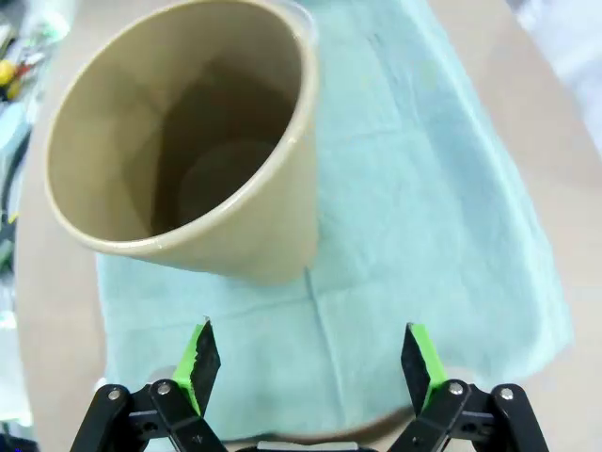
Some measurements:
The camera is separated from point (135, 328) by 9.2 in.
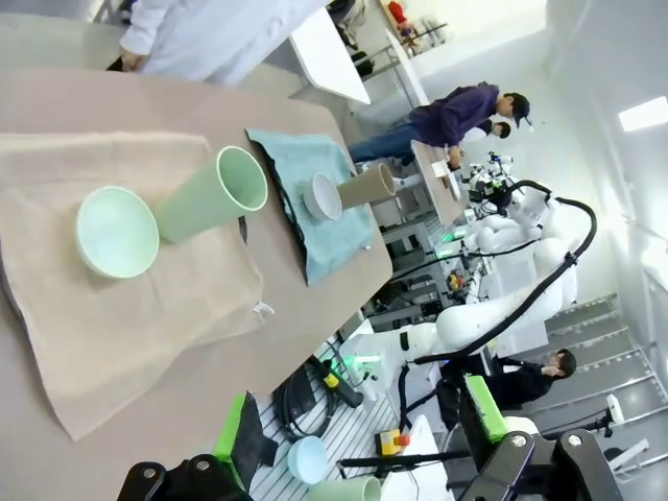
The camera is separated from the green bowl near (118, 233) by 17.8 in.
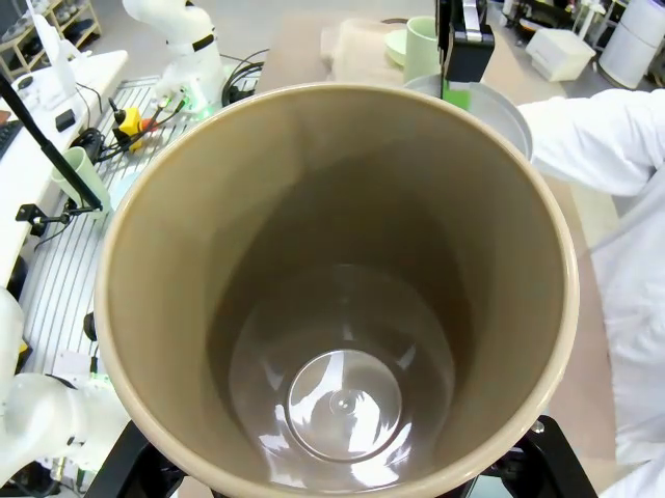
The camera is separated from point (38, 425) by 12.1 in.
